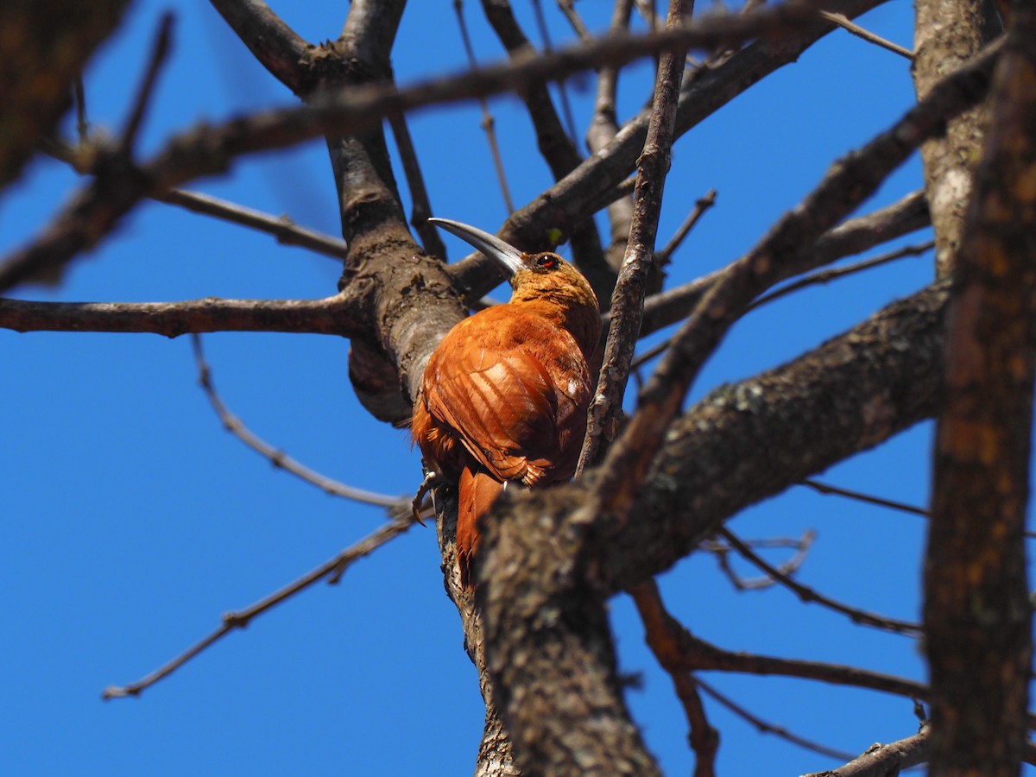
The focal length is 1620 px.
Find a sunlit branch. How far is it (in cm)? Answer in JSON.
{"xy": [269, 604], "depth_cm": 98.3}
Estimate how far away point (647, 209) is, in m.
0.793
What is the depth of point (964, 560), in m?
0.532
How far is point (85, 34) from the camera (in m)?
0.499
